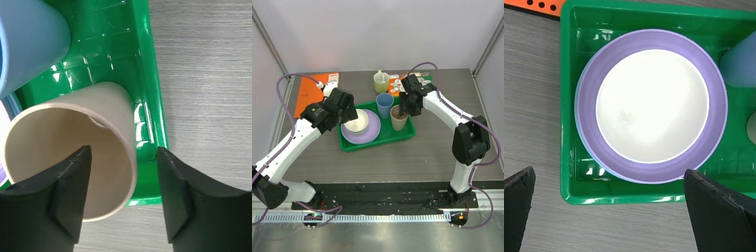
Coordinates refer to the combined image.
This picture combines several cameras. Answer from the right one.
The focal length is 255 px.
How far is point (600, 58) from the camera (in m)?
0.321
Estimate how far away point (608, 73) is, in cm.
32.7
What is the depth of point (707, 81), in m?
0.347
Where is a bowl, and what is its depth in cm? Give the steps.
Location: (652, 106)
Endpoints: (651, 29), (651, 183)
Span in pixels = 183 − 29 = 154 px
Real span ≈ 19.7 cm
Distance from the camera = focal length × real span ÷ span in pixels = 255 × 19.7 ÷ 154 = 32.6 cm
